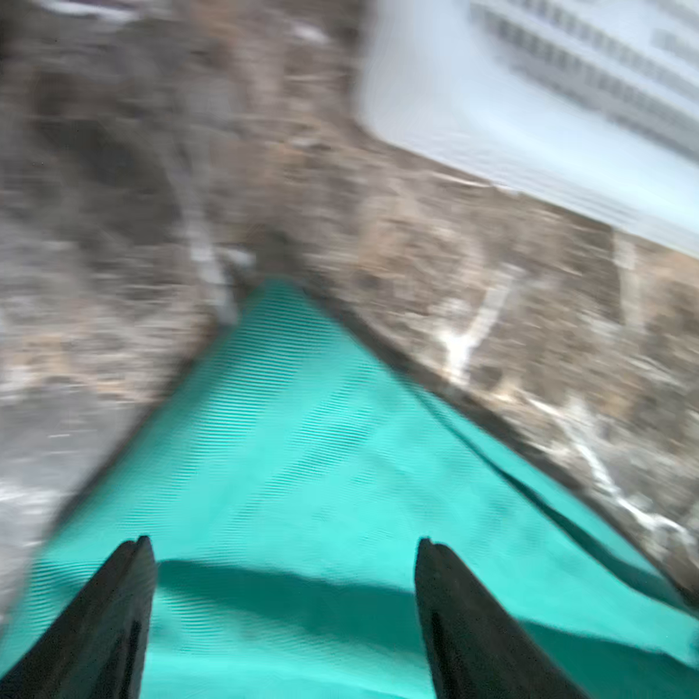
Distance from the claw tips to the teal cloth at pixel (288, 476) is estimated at 79 millimeters.
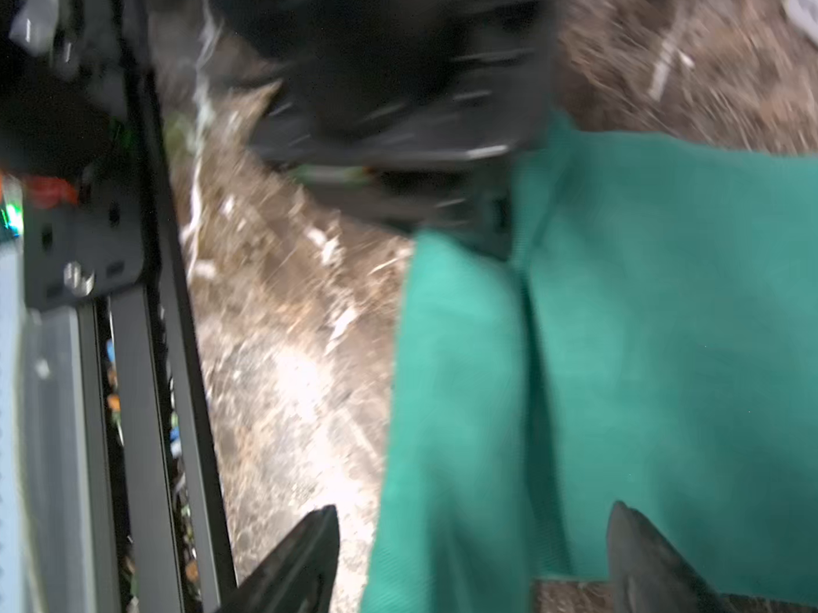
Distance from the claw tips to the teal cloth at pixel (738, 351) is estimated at 163 millimeters.
